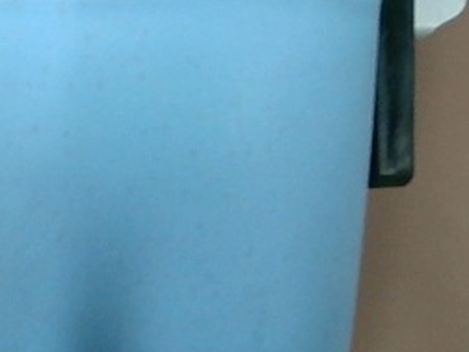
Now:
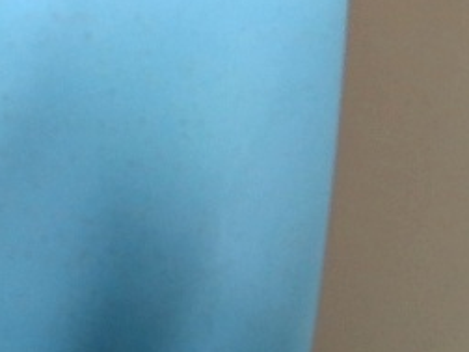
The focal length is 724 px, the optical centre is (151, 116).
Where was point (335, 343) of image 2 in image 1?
out of view
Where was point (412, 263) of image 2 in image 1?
out of view
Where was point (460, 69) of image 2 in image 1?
out of view
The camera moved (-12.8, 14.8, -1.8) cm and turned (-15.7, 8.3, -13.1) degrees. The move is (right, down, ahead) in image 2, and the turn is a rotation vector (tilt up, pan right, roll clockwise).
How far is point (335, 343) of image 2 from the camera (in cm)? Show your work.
Match in image 1: out of view, so can't triangulate
Depth by eye ≈ 49.8 cm
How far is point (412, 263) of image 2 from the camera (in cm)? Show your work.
Match in image 1: out of view, so can't triangulate
Depth by eye ≈ 52.0 cm
